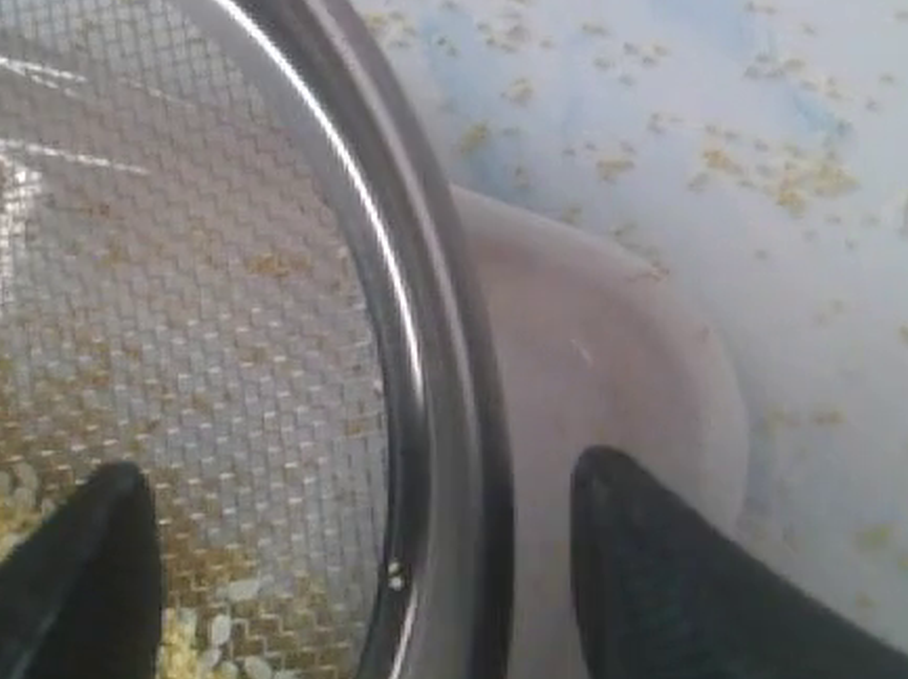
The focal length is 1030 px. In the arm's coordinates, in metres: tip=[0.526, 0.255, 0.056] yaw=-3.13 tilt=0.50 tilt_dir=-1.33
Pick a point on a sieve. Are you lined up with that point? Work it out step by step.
Sieve: pixel (57, 179)
Spot straight below the gripper: (375, 519)
Gap right in the image ≈ -0.052 m
Gap up in the image ≈ 0.052 m
Image right, in the arm's axes = (cos(yaw), sin(yaw)) = (cos(-3.13), sin(-3.13)) = (-1.000, -0.012)
Image up, in the arm's axes = (-sin(yaw), cos(yaw)) = (0.012, -1.000)
Move = gap right * image right + gap up * image up = -0.052 * (-1.000, -0.012) + 0.052 * (0.012, -1.000) = (0.053, -0.051) m
Goal = tip + move = (0.526, 0.255) + (0.053, -0.051) = (0.579, 0.204) m
Distance to move = sqrt(0.053^2 + (-0.051)^2) = 0.074 m
Lined up (within 0.02 m)? 0.074 >= 0.02, so no
